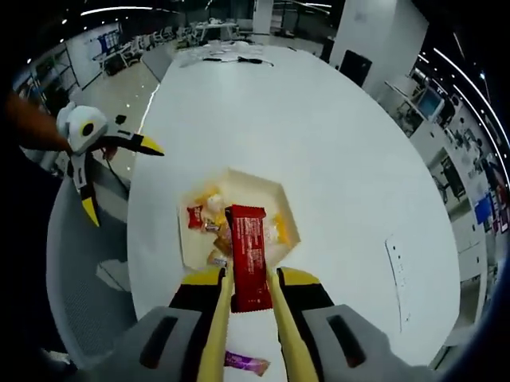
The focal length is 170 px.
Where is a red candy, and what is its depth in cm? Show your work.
Location: (195, 211)
Opposite edges: (195, 207), (195, 228)
Size in pixels = 228 − 207 = 21 px
Actual size ≈ 3.9 cm
Depth = focal length × actual size ÷ size in pixels = 170 × 3.9 ÷ 21 = 31.6 cm
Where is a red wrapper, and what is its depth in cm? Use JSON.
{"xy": [252, 296], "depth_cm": 11.8}
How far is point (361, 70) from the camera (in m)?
1.488
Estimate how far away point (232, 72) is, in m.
0.646
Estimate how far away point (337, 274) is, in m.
0.276
